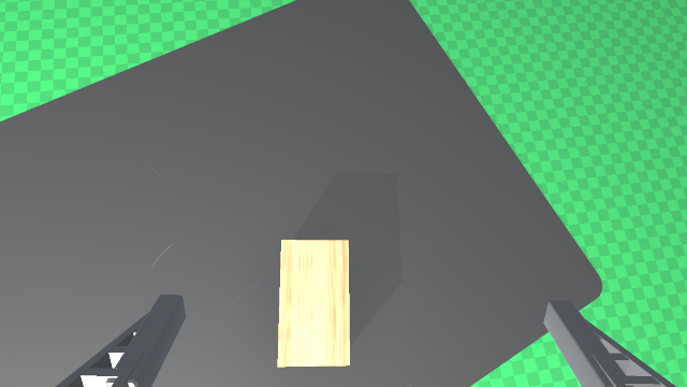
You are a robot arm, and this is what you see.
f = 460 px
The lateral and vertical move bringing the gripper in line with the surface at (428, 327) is 0.052 m to the right and 0.130 m down.
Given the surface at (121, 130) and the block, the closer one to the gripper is the block.
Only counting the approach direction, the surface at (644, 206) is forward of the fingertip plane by 0.223 m.
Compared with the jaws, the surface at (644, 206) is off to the right.
